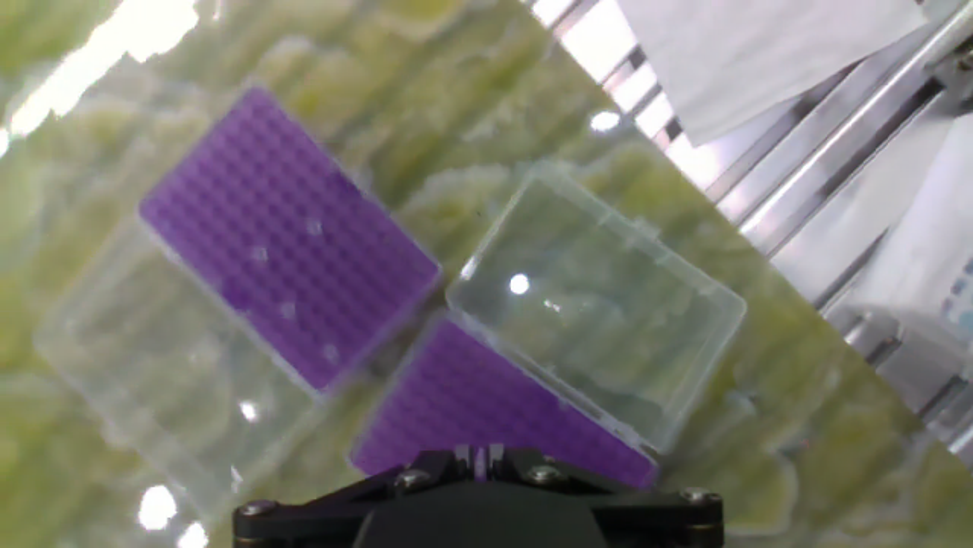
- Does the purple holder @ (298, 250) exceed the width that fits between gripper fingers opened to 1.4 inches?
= yep
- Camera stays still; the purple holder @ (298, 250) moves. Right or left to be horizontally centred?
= right
